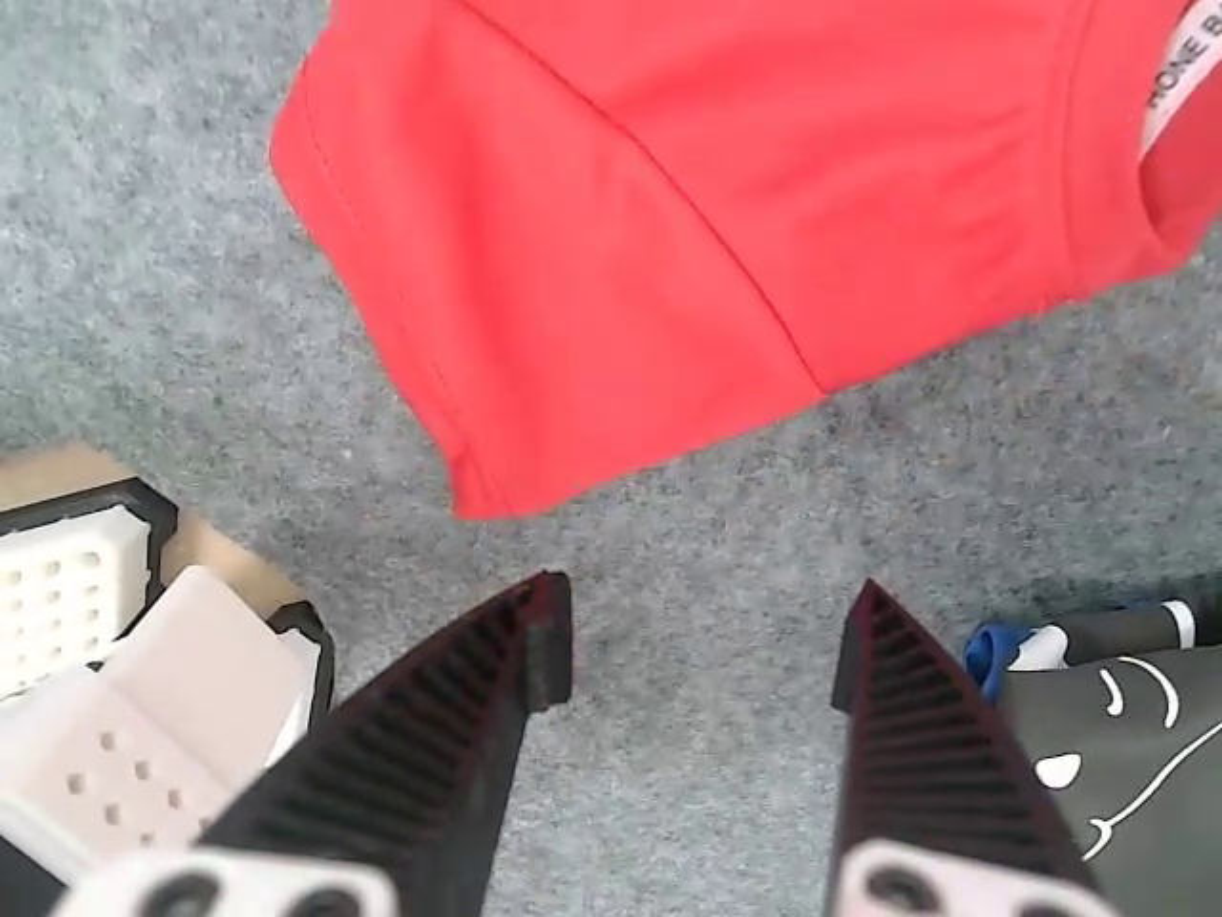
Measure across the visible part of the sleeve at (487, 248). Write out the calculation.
Actual size ≈ 7.7 cm
Edge pixels: (363, 316), (652, 160)
Size in the image = √((652 − 363)² + (316 − 160)²) = 328 px
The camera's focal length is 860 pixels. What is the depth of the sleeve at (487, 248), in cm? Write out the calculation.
Distance = focal length × actual size / size in the image = 860 × 7.7 / 328 = 20.2 cm
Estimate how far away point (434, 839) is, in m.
0.08
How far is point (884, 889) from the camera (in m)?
0.07
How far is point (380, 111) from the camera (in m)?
0.18
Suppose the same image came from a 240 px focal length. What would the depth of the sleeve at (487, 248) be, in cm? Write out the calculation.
Distance = focal length × actual size / size in the image = 240 × 7.7 / 328 = 5.6 cm
